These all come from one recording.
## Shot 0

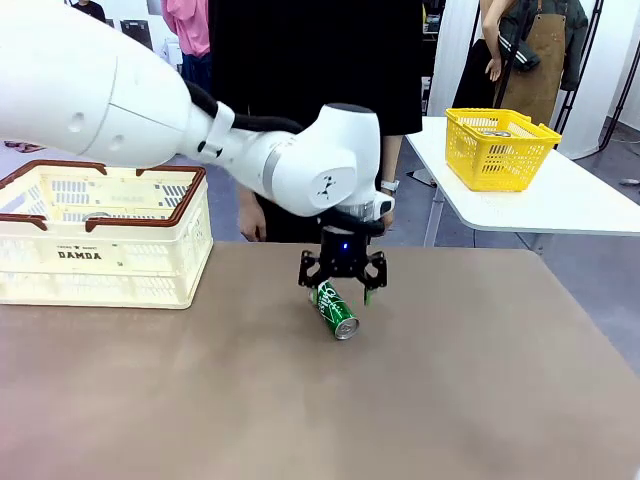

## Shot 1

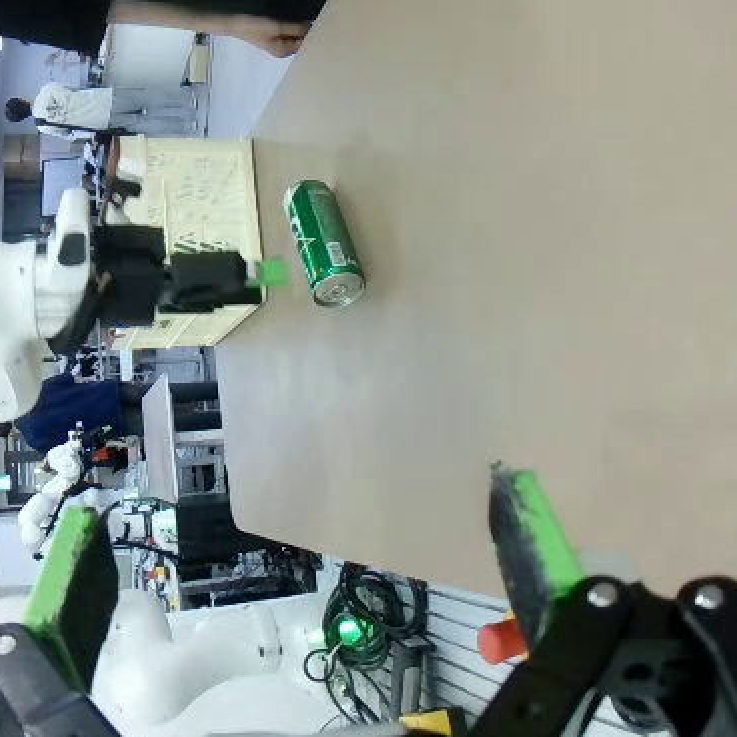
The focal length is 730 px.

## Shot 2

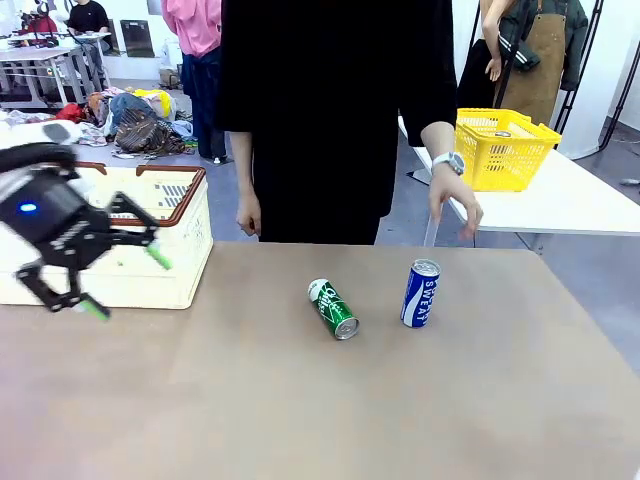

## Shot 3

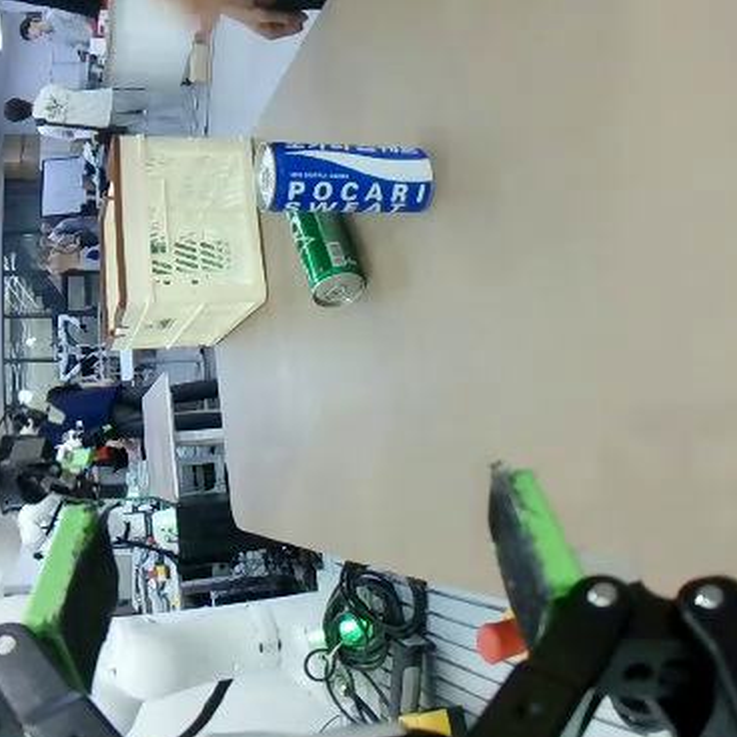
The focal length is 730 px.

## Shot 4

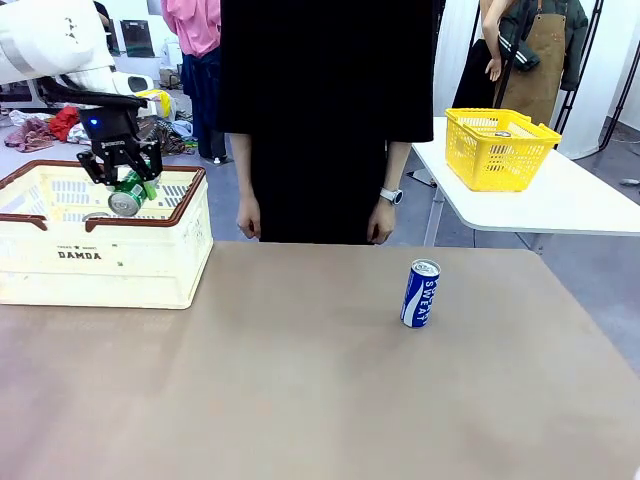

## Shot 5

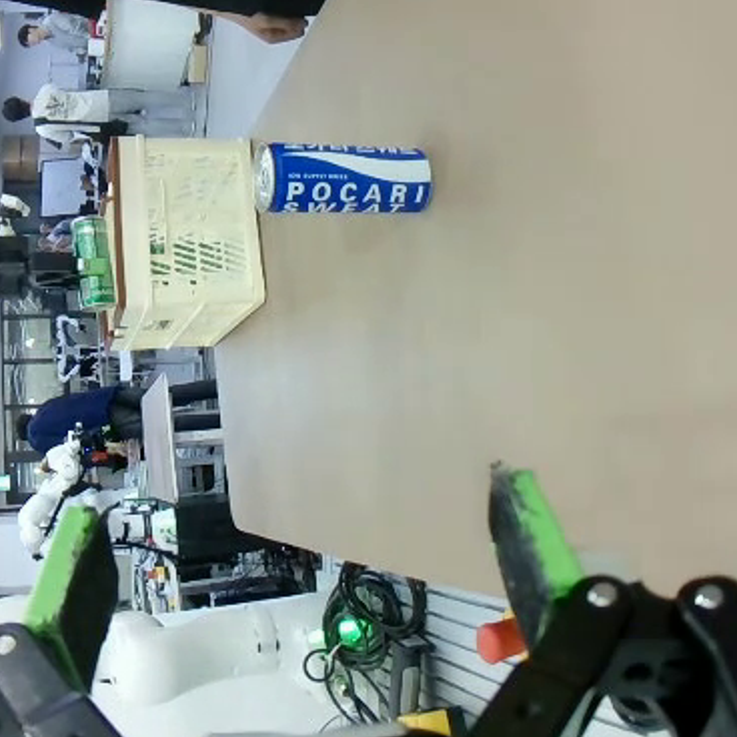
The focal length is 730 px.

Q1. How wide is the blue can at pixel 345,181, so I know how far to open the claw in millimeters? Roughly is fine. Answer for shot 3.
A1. about 47 millimeters

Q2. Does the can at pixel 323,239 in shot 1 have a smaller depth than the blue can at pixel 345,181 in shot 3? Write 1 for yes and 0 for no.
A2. 0

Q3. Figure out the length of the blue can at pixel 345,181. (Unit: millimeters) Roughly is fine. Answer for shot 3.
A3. about 135 millimeters

